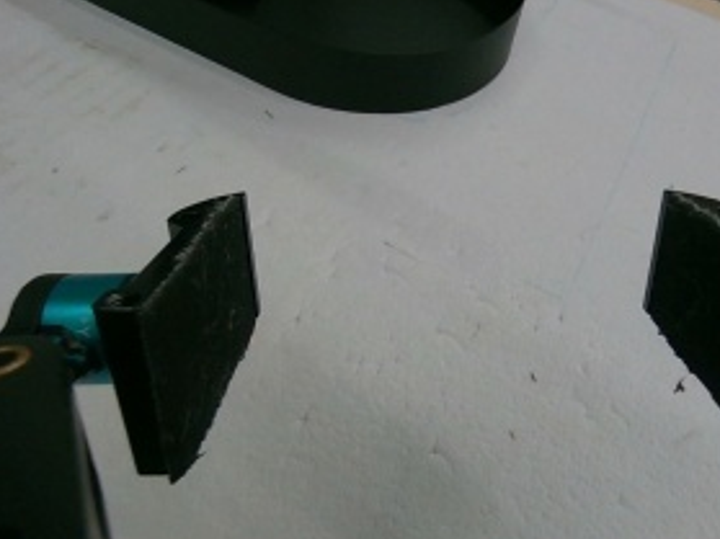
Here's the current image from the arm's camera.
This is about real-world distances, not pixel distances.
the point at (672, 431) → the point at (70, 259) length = 198 millimetres
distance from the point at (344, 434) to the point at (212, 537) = 41 millimetres
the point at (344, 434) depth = 160 millimetres
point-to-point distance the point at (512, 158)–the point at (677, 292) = 147 millimetres
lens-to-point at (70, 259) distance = 192 millimetres
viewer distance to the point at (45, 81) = 246 millimetres
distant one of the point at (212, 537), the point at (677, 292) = The point at (212, 537)
